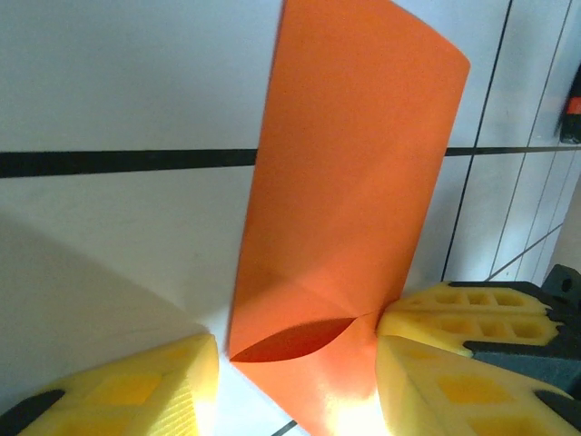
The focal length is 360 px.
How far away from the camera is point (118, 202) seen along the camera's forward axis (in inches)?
2.64

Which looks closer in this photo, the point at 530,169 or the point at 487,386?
the point at 487,386

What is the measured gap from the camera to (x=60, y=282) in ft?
0.21

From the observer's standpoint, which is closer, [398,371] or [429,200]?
[398,371]

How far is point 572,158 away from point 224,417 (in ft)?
1.49

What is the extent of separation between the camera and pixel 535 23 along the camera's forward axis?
192 mm

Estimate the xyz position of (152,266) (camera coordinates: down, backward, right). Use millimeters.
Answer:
(10, -76, -29)

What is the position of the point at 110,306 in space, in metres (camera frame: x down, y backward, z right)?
(0.017, -0.072, -0.036)

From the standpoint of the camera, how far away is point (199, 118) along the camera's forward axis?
73 mm

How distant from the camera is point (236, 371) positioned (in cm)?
10.4

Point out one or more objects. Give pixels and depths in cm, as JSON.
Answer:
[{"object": "paper", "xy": [354, 182], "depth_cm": 11.6}]

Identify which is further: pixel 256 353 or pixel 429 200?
pixel 429 200

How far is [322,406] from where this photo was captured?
0.14 meters

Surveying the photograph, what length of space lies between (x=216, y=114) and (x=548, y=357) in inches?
5.09

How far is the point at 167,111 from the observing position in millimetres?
68

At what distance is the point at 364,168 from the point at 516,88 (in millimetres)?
145

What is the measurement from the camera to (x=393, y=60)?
112mm

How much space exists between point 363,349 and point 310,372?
35 millimetres
